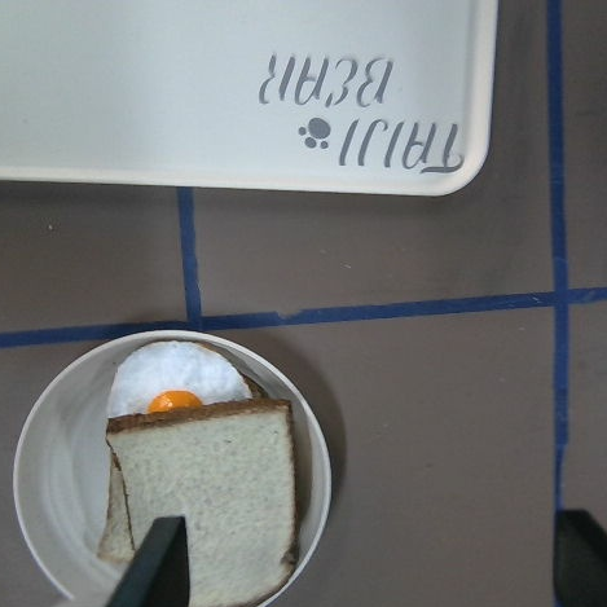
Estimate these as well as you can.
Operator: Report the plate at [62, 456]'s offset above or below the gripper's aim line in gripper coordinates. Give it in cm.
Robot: For the arm to point straight at the plate at [62, 456], its up/down shift in the gripper's frame is 6.4 centimetres down.
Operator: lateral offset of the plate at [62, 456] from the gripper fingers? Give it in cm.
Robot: In the left-right direction, the plate at [62, 456] is displaced from the claw by 18.3 centimetres left.
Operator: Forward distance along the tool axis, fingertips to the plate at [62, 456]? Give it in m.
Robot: The along-axis distance from the fingertips to the plate at [62, 456] works out to 0.229 metres.
